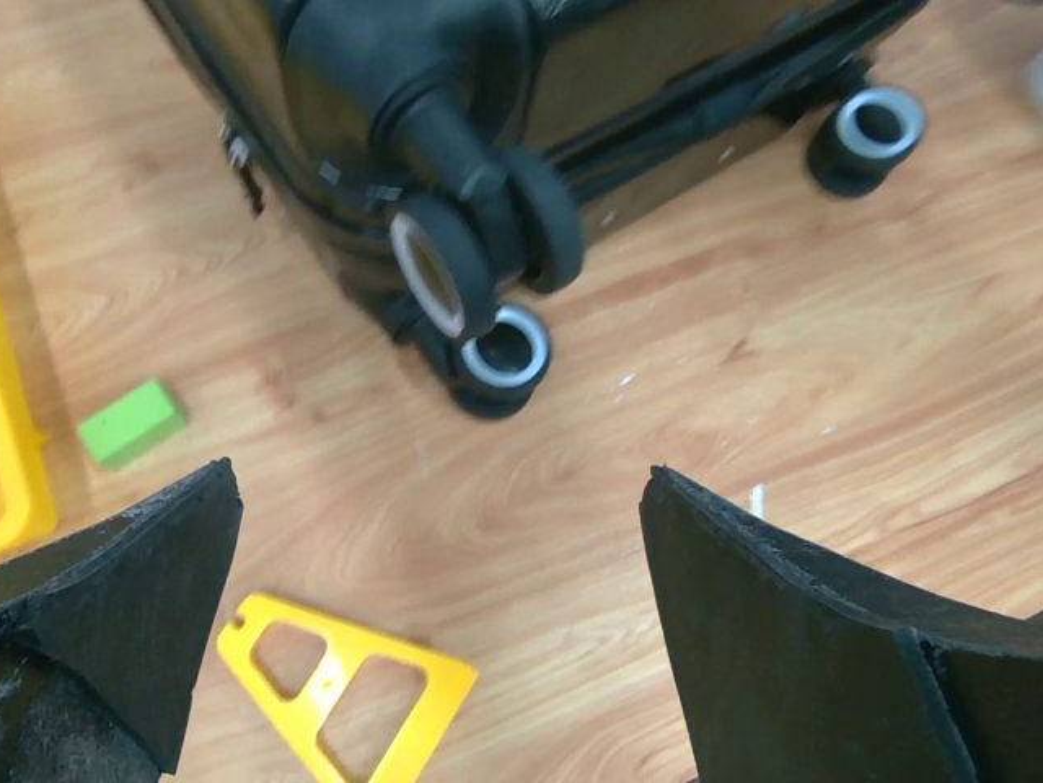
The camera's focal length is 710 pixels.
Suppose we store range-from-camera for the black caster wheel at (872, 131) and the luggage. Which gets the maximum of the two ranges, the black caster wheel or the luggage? The black caster wheel.
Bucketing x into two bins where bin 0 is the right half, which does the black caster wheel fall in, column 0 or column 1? Column 0.
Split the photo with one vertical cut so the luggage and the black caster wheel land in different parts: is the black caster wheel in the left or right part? Right.
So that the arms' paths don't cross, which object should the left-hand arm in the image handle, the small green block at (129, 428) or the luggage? The small green block.
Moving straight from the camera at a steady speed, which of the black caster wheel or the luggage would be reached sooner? The luggage.
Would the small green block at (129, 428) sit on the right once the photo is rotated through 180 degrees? Yes.
